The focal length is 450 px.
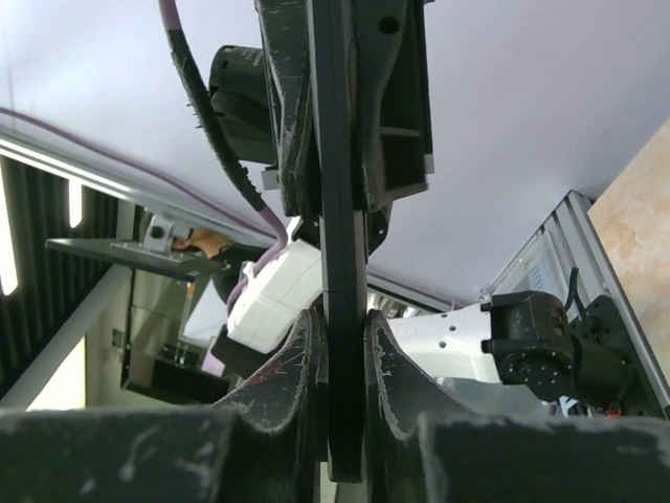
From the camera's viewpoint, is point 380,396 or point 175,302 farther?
point 175,302

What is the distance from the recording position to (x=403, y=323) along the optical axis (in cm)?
46.4

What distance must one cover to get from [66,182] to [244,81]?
11.559ft

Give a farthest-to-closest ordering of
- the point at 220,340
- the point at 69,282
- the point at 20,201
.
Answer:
the point at 69,282, the point at 20,201, the point at 220,340

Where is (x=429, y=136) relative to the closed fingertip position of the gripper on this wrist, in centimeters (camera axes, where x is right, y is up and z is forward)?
(3.6, 7.0, 4.3)

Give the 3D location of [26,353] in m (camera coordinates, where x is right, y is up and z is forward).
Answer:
(-2.321, -0.771, 3.514)

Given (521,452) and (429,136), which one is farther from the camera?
(429,136)

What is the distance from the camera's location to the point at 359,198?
121 millimetres

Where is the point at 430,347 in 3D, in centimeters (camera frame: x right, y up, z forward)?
(9.3, -9.3, 43.3)

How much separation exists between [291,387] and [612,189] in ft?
2.009

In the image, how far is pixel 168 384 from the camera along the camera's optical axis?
166.74 inches

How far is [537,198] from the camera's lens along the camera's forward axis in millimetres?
673

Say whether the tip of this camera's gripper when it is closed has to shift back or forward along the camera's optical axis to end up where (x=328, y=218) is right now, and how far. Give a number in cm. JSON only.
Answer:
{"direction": "back", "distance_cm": 3.2}

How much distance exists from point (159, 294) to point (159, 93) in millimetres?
3759

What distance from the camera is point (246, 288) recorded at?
0.441m

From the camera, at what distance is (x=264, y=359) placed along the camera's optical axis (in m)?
0.466

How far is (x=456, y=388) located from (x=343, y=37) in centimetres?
75.0

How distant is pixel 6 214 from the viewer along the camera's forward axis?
8.852 ft

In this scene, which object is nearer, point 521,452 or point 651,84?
point 521,452

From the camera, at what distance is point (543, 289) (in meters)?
0.628

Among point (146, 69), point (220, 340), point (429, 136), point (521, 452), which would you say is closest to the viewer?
point (521, 452)

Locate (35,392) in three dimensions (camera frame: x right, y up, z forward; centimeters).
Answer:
(-225.1, -106.0, 349.7)

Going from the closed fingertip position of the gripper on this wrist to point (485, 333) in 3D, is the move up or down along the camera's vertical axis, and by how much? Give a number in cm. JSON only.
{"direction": "down", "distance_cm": 5.6}

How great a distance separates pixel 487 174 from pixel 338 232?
1.973 ft

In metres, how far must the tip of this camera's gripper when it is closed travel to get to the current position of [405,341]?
0.314

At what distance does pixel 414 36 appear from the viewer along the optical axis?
0.181 meters

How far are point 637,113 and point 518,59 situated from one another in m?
0.177
